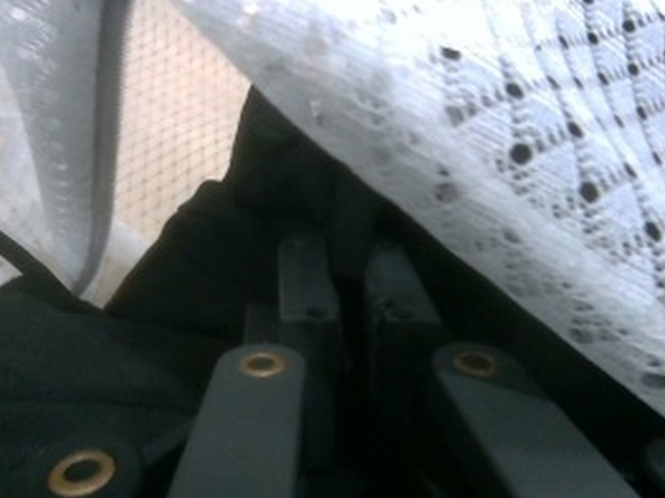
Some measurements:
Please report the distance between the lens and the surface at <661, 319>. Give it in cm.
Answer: approximately 6.8 cm
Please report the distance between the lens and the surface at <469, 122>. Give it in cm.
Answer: approximately 6.7 cm
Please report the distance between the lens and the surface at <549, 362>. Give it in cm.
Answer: approximately 7.6 cm
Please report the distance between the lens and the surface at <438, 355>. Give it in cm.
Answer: approximately 7.1 cm
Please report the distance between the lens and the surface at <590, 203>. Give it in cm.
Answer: approximately 6.9 cm
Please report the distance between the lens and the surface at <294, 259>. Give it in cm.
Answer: approximately 9.2 cm
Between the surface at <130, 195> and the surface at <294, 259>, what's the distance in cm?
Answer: approximately 13.7 cm
